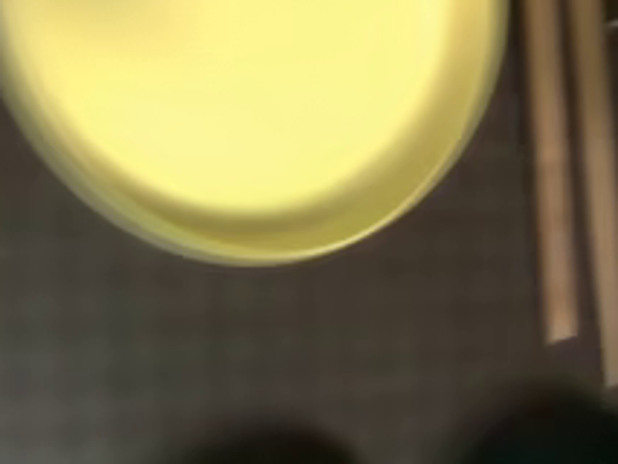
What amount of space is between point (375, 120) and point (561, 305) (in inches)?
4.56

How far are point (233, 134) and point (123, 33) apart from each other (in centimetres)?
5.1

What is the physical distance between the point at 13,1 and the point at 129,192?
2.72 inches

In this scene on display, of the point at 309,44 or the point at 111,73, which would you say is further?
the point at 309,44

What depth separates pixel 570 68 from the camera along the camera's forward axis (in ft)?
1.316

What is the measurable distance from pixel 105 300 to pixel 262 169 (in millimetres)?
72

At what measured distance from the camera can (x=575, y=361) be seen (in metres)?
0.407

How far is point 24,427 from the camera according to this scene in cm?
29.2

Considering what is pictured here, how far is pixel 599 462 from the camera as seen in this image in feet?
1.361

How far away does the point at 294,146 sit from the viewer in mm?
338

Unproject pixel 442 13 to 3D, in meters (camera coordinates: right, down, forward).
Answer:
(0.048, -0.080, 0.363)

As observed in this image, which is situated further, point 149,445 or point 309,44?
point 309,44

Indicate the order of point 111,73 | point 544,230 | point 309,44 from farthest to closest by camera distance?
point 544,230
point 309,44
point 111,73

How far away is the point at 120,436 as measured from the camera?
309 mm

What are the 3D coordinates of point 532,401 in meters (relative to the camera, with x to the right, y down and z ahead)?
(0.090, 0.070, 0.396)

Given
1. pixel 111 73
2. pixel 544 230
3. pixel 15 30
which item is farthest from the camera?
pixel 544 230

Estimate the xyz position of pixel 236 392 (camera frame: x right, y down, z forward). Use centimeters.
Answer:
(-2.6, 5.7, 33.0)

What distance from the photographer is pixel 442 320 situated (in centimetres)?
37.4

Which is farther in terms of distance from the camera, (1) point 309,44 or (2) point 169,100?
(1) point 309,44

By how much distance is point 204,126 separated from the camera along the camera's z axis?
0.321m

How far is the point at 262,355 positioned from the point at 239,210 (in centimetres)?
5.3

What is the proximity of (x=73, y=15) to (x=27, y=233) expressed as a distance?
7.1 centimetres

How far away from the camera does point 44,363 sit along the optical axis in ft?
0.969
